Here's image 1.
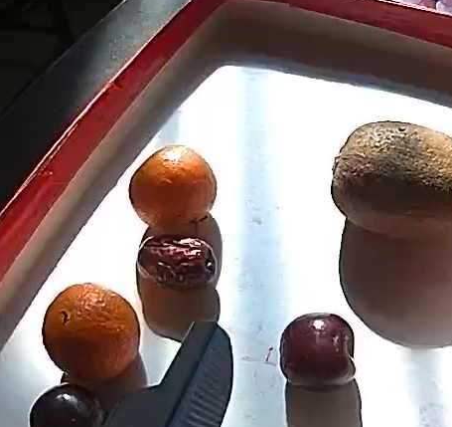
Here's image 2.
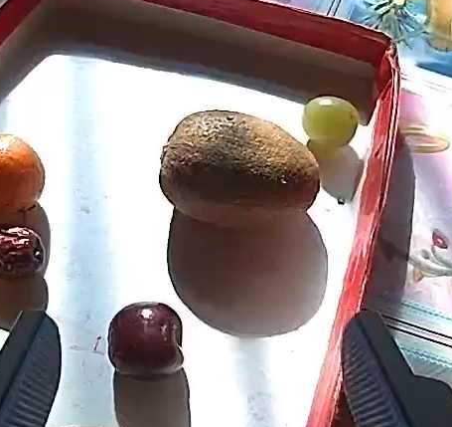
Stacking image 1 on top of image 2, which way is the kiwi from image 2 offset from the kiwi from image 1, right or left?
left

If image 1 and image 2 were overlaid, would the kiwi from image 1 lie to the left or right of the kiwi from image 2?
right

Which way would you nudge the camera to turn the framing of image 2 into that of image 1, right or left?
left

